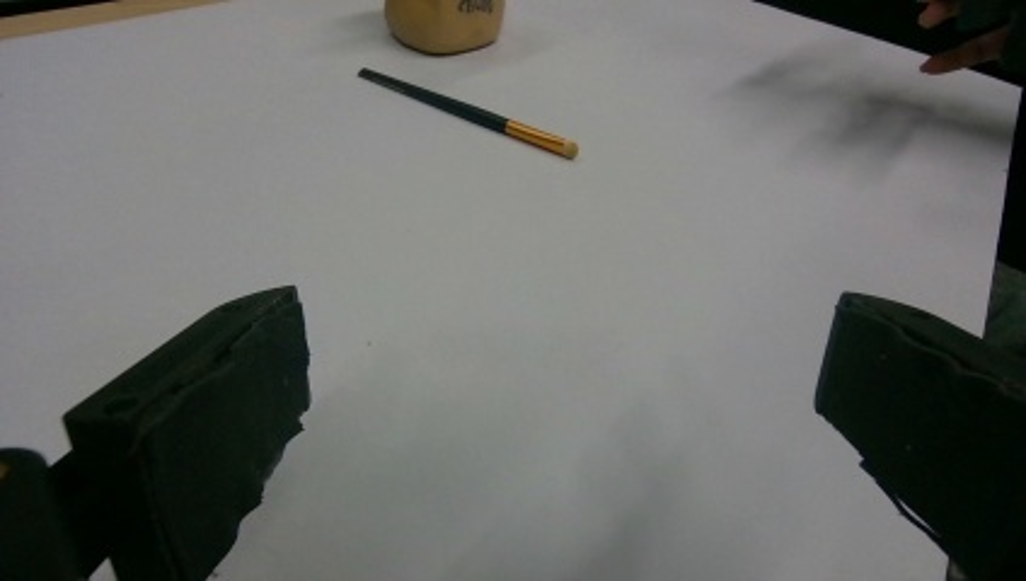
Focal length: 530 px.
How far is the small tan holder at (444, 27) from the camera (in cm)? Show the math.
Real size ~ 7.7 cm
Edges: (390, 27), (499, 27)
Apparent size = 499 - 390 = 109 px
Depth = focal length * real size / apparent size = 530 * 7.7 / 109 = 37.4 cm
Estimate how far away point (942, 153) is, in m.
0.35
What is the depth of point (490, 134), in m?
0.29
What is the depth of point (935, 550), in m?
0.15
